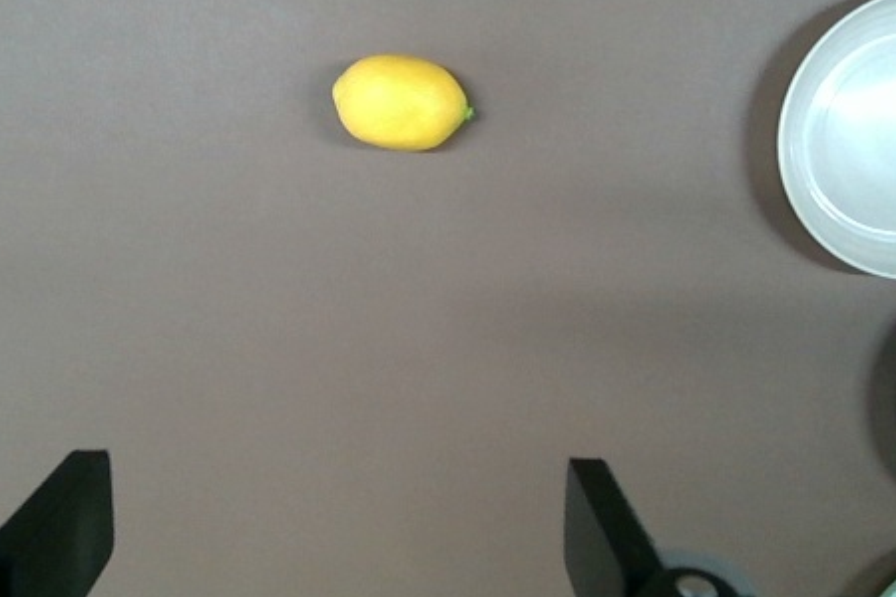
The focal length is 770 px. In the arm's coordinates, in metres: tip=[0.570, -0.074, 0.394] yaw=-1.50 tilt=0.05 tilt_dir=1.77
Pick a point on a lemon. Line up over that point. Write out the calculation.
Lemon: at (403, 104)
Spot straight below the gripper: (402, 237)
Offset right in the picture ≈ 0.005 m
Offset up in the picture ≈ 0.093 m
Picture right, in the arm's axes = (cos(yaw), sin(yaw)) = (cos(-1.50), sin(-1.50)) = (0.071, -0.997)
Picture up, in the arm's axes = (-sin(yaw), cos(yaw)) = (0.997, 0.071)
Move = offset right × picture right + offset up × picture up = 0.005 × (0.071, -0.997) + 0.093 × (0.997, 0.071) = (0.093, 0.002) m
New position = tip + move = (0.570, -0.074) + (0.093, 0.002) = (0.663, -0.072) m
Length of the move = √(0.093² + 0.002²) = 0.093 m
Lined up to begin with (within 0.02 m)? 0.093 ≥ 0.02, so no
